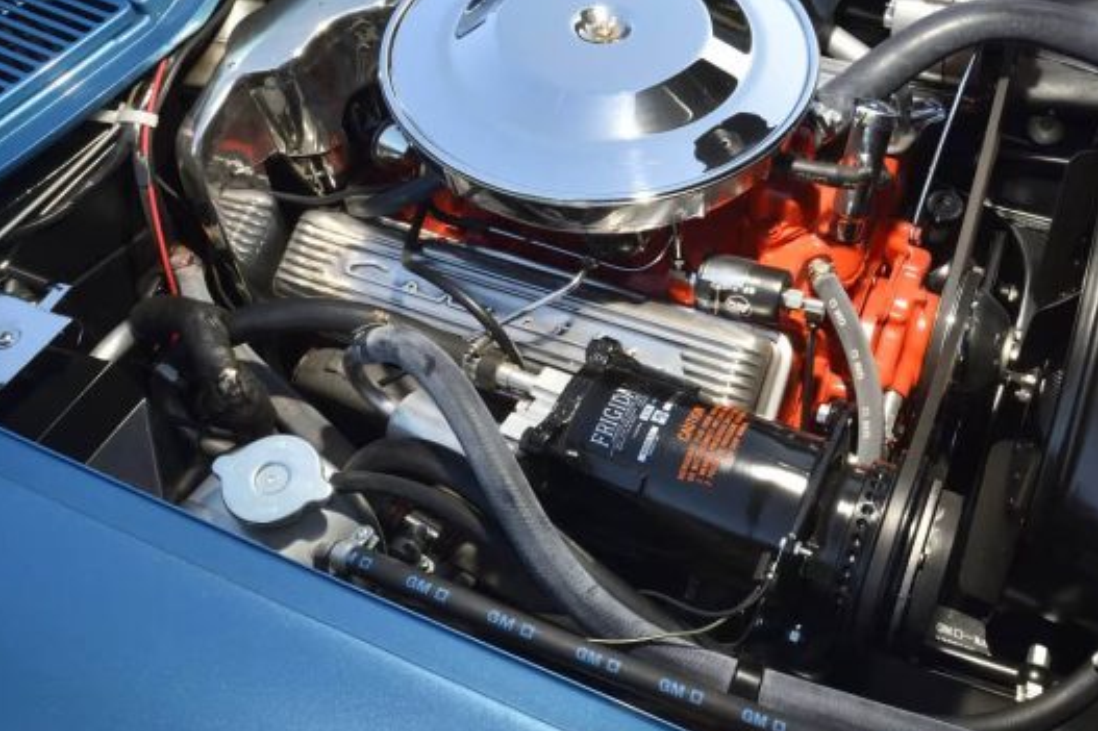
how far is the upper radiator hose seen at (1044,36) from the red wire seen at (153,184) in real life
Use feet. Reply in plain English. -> roughly 2.8 ft
